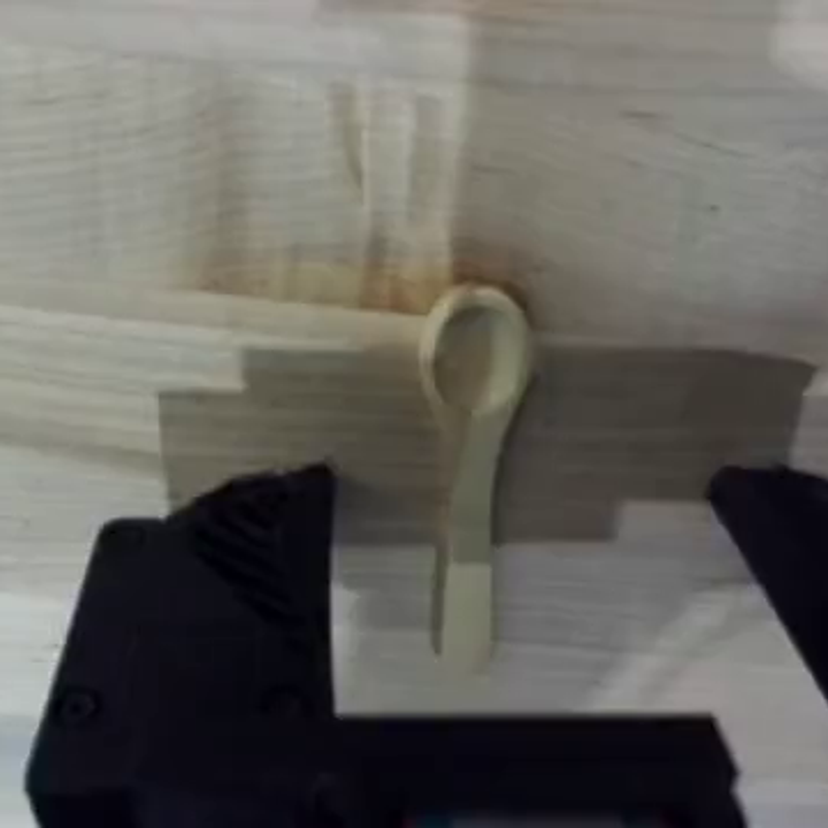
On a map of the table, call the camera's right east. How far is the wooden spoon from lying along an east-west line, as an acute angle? approximately 87 degrees
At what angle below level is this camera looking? approximately 62 degrees
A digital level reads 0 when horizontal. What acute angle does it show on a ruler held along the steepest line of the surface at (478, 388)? approximately 4 degrees
